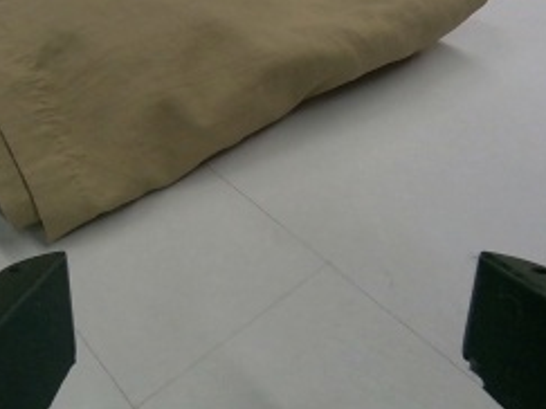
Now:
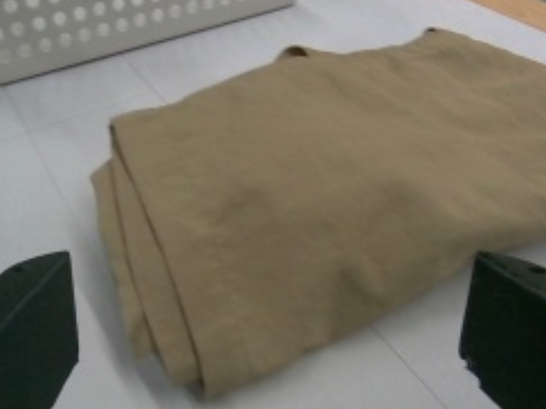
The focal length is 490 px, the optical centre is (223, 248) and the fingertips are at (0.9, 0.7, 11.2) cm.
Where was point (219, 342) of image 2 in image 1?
[50, 177]
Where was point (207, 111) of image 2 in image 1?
out of view
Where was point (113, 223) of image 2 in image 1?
out of view
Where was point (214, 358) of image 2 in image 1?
[47, 192]
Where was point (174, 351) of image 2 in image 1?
[5, 189]
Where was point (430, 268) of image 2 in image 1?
[249, 96]
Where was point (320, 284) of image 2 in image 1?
[143, 116]
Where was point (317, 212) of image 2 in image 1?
[134, 50]
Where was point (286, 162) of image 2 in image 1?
[102, 10]
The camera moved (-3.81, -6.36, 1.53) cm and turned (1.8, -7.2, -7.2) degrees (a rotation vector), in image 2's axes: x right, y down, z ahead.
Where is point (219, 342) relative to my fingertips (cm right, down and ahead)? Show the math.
Same point in image 1: (50, 177)
Lens distortion: small
With the camera's turn undone = (50, 177) rotated by (-1.8, 7.2, 7.2) degrees = (126, 178)
Disparity in y = 178 - 342 = -164 px
Pixels from centre = 178 - 248 = -70 px
Depth = (focal length · move down - pixels from centre · move ahead) / disparity = (490 · (-6.36) - (-70) · 1.53) / (-164) = (-3116.4 - (-107.1)) / (-164) = -3009.3 / (-164) = 18.3 cm
Right of the camera = (x - centre x) · depth / focal length = (219 - 223) · 18.3 / 490 = -0.1 cm
Down from the camera = (y - centre y) · depth / focal length = (342 - 248) · 18.3 / 490 = 3.5 cm
From the fingertips = (right, down, depth) - fingertips = (-0.1, 3.5, 18.3) - (0.9, 0.7, 11.2) = (-1.0, 2.8, 7.1) cm
Would closing now pinch that exact spot? no
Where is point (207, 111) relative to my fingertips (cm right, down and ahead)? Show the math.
Same point in image 1: out of view, so can't triangulate
Depth by eye ≈ 21.6 cm
Right of the camera = (x - centre x) · depth / focal length = (207 - 223) · 21.6 / 490 = -0.7 cm
Down from the camera = (y - centre y) · depth / focal length = (111 - 248) · 21.6 / 490 = -6.0 cm
From the fingertips = (right, down, depth) - fingertips = (-0.7, -6.0, 21.6) - (0.9, 0.7, 11.2) = (-1.6, -6.7, 10.4) cm
Would closing now pinch that exact spot? no
